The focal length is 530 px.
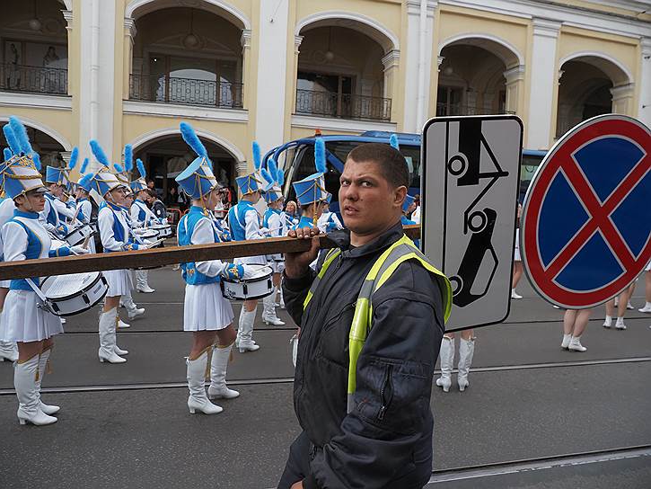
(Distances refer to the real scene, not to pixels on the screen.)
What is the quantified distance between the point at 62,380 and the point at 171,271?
312 inches

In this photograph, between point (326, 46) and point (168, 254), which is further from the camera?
point (326, 46)

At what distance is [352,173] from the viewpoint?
5.55 ft

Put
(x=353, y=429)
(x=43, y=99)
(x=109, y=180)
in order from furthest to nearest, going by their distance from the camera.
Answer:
(x=43, y=99) → (x=109, y=180) → (x=353, y=429)

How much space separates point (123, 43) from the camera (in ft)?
52.9

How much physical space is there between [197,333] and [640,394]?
13.8ft

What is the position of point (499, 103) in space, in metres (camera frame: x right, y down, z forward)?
(8.18, -6.60, 24.83)

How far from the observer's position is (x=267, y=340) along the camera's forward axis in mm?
6937

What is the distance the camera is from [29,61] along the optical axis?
62.1 ft

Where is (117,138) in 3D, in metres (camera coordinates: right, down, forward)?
(-6.40, -3.24, 16.24)

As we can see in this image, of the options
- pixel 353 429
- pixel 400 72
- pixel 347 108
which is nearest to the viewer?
pixel 353 429

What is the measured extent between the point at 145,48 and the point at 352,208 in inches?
818

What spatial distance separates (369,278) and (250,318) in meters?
4.90

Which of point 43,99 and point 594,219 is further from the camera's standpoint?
point 43,99

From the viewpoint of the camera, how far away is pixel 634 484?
343 cm

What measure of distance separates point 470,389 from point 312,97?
17963 mm

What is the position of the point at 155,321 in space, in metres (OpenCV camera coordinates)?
(-2.44, 1.11, 7.61)

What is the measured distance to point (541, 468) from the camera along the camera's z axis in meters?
3.60

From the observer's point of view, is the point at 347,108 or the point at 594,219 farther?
the point at 347,108

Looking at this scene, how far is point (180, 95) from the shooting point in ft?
65.4

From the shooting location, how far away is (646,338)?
23.9 feet

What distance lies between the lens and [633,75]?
21.8m

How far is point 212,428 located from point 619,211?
331 cm
